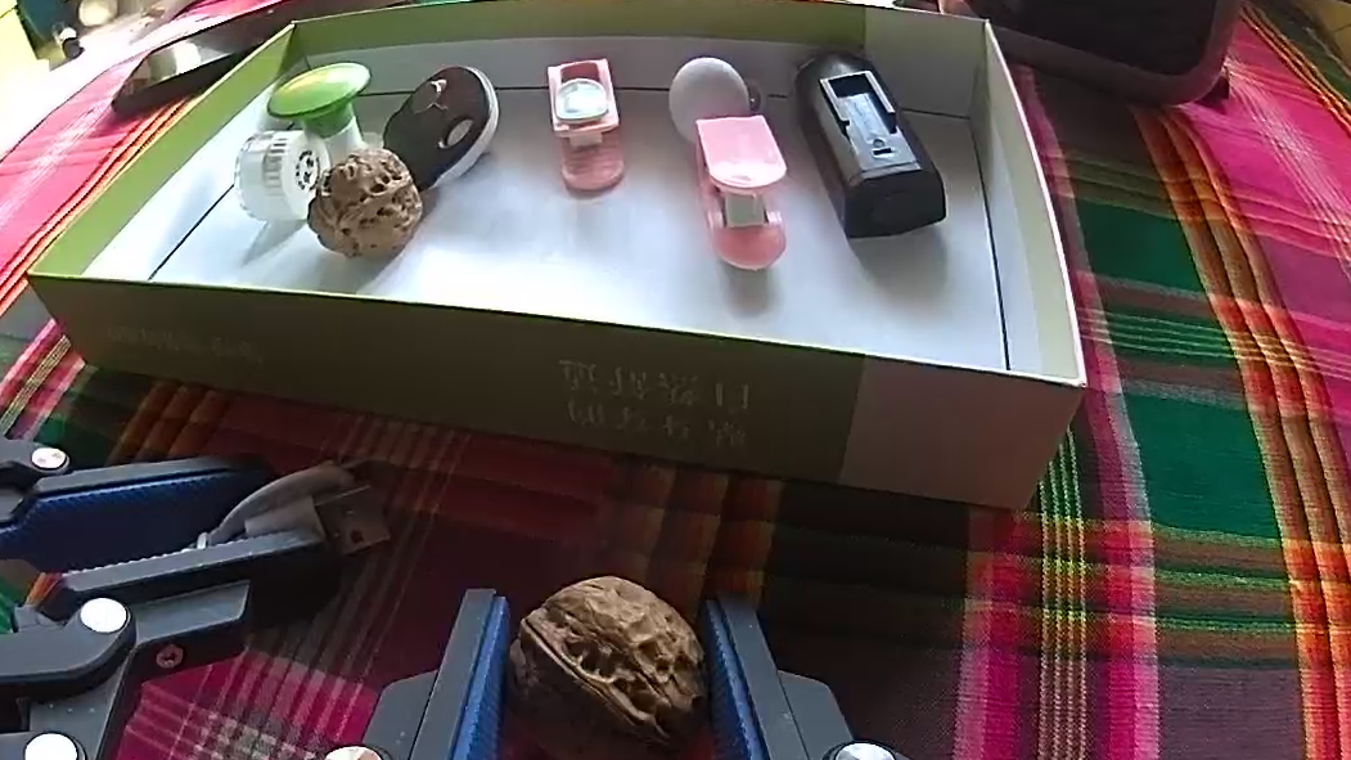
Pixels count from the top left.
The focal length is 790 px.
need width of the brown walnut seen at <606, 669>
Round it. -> 0.03 meters
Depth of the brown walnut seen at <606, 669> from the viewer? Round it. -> 0.10 meters
